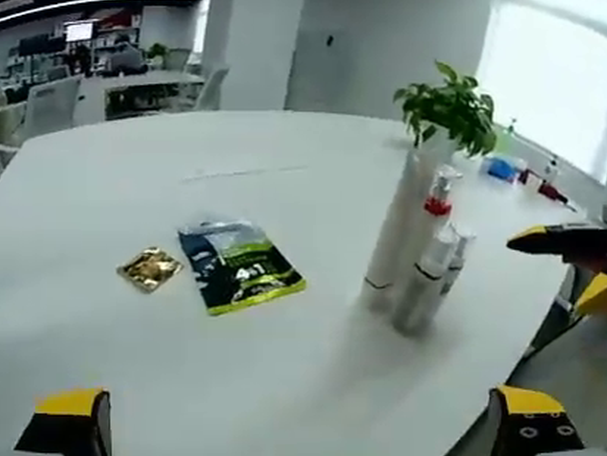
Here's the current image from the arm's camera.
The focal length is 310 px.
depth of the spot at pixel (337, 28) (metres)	3.04
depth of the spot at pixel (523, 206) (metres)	0.86
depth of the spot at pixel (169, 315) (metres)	0.29
